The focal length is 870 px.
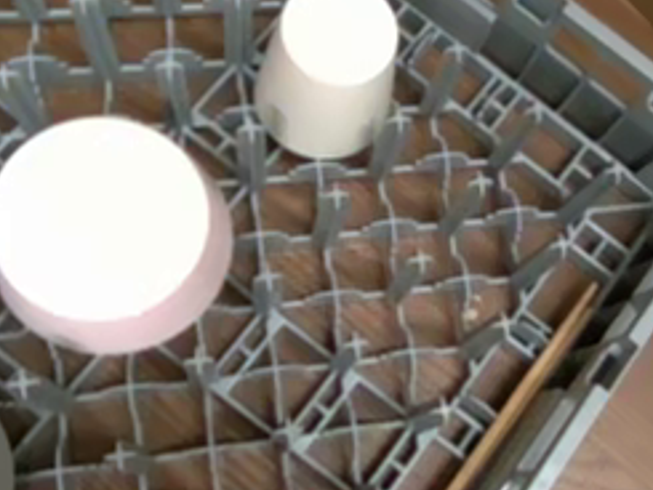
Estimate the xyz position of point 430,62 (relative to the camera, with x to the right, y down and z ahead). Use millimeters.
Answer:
(65, -112, 537)

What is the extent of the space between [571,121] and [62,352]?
12.81 inches

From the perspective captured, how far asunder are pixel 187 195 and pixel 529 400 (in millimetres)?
218

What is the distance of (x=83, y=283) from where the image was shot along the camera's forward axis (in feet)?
1.346

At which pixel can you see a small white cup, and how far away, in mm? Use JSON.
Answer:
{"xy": [326, 62], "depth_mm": 426}

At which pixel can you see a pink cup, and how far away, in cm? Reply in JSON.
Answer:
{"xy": [105, 235], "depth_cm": 41.6}

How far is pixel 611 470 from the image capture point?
1.634 ft

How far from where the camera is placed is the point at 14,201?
16.43 inches

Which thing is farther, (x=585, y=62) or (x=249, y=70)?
(x=249, y=70)

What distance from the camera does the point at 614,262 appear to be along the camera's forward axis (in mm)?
516

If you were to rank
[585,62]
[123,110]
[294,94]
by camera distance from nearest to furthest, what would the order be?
[294,94], [585,62], [123,110]

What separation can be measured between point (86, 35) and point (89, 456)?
230 millimetres

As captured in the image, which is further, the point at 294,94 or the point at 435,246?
the point at 435,246

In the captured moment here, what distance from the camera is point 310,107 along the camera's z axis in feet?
1.475

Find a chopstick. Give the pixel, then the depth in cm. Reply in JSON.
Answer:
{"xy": [465, 475], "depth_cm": 46.7}

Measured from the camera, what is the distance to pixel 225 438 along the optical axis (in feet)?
1.555

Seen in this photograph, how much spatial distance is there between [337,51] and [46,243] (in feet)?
0.531

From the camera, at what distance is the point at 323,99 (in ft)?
1.446

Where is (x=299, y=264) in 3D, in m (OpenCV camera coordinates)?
(-0.014, 0.012, 0.505)

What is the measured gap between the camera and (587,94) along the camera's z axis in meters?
0.502
